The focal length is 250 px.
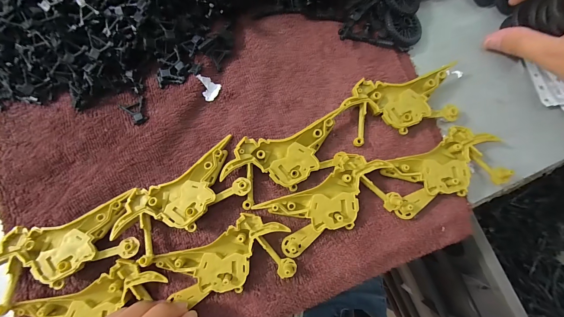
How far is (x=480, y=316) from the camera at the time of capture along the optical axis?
13.23 inches

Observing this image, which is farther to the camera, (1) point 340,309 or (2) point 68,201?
(1) point 340,309

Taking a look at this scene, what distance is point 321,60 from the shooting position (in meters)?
0.22

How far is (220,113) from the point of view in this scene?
20.6 centimetres

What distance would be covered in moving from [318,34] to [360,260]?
196 mm

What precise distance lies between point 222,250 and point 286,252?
0.05m

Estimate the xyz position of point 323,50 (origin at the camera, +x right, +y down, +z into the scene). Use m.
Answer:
(0.037, -0.096, 0.220)

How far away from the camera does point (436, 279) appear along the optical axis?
41.3cm

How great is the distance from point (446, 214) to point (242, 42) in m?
0.22

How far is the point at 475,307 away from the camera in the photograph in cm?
34.0

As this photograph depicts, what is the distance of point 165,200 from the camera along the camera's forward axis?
7.45 inches

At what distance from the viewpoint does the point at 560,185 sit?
340 mm

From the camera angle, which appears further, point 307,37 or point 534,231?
point 534,231

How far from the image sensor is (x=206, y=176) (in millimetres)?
187

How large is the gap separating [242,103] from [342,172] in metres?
0.10

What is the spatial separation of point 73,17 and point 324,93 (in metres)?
0.20

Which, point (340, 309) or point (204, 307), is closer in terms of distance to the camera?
point (204, 307)

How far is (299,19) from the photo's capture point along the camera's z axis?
0.22 m

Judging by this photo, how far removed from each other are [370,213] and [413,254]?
53 mm

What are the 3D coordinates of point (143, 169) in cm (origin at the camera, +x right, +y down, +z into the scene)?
(-10.7, 0.8, 19.2)

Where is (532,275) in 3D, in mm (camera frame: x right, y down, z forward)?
(332, 156, 328)
